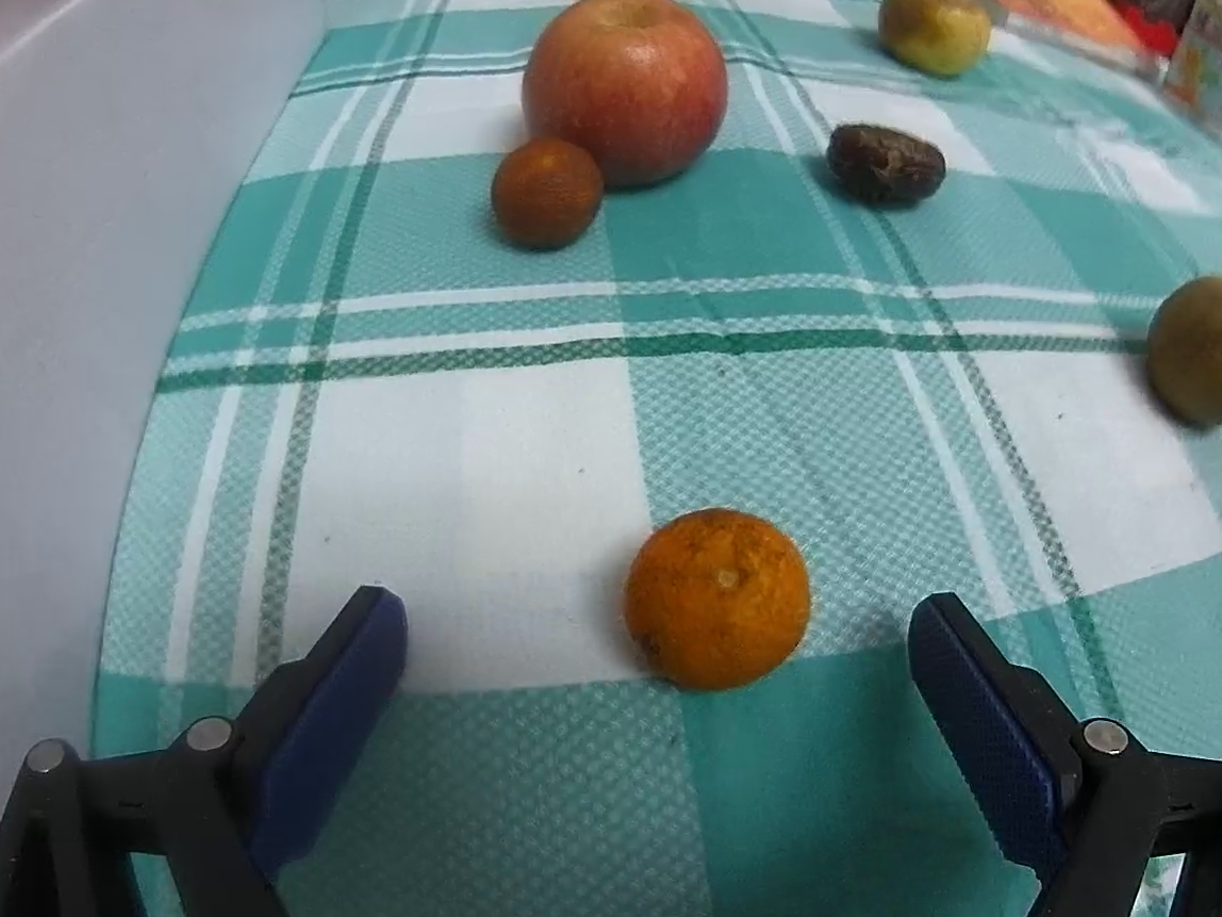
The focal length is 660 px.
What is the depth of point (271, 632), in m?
0.11
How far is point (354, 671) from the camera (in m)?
0.09
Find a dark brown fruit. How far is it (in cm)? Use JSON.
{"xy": [875, 163], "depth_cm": 19.4}
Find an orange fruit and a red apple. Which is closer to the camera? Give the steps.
Orange fruit: pixel (715, 591), depth ≈ 10.0 cm
Red apple: pixel (626, 71), depth ≈ 16.6 cm
Comparison: 10.0 < 16.6
Closer: orange fruit
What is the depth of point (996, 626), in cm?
12.0
